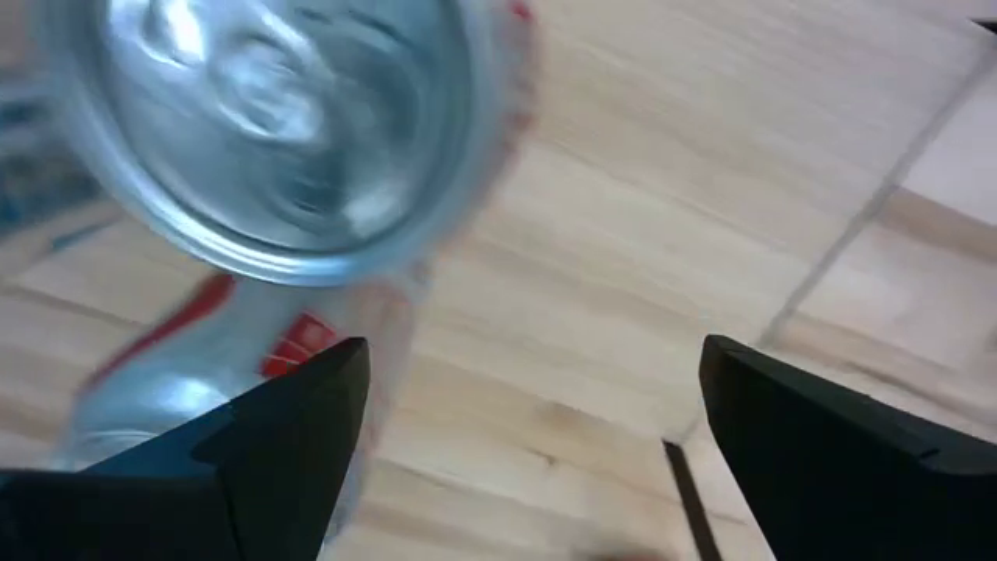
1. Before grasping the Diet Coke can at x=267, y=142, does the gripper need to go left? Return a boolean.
true
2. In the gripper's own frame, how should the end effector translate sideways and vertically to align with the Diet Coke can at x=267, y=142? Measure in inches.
left by 3.6 inches; up by 1.6 inches
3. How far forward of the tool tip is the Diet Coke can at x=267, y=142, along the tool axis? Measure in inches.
3.5 inches
